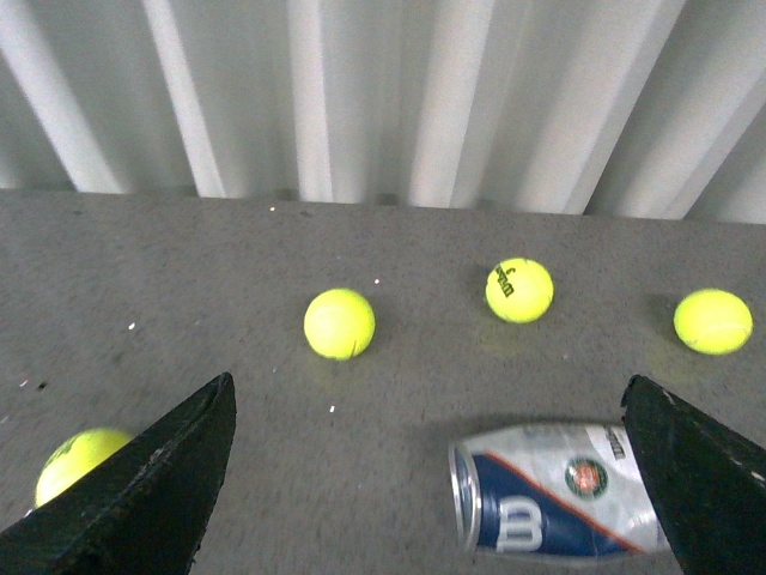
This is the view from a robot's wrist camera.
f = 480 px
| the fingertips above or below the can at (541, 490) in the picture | Above. |
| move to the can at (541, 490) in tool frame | Right 0.098 m, down 0.203 m, forward 0.133 m. |
